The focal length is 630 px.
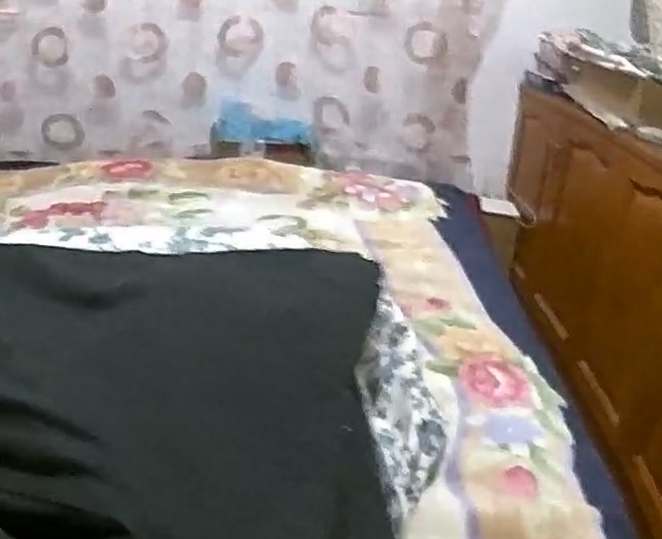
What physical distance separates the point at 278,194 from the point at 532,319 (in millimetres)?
1039

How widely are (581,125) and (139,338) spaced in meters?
1.703

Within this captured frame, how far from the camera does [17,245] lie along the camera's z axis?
36.1 centimetres

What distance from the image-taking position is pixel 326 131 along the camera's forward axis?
2.141 meters

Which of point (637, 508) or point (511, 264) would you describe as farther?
point (511, 264)

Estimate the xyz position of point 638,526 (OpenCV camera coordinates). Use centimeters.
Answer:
(71.7, 50.9, 120.8)

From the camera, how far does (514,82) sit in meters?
2.138

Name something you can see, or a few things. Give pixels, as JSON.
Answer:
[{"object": "black shirt", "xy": [109, 471]}]

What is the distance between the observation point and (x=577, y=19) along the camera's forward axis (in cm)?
204.2

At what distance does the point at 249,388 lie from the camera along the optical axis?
9.74 inches

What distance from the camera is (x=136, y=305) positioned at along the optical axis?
0.299 metres

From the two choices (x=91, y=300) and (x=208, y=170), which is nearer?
(x=91, y=300)

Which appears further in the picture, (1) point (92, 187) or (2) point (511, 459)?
(1) point (92, 187)

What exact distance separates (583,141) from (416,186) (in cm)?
57.6

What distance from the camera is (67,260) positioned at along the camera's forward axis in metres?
0.347

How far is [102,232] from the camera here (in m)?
0.429

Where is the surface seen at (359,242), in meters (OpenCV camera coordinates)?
(0.054, -0.052, 1.182)

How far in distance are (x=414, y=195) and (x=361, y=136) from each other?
2.440ft
